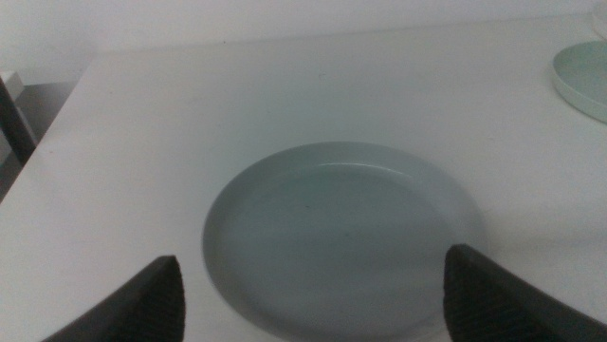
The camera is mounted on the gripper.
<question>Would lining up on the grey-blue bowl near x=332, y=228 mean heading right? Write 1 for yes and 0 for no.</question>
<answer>1</answer>
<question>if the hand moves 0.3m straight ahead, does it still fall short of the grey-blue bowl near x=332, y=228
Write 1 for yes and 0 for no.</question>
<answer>0</answer>
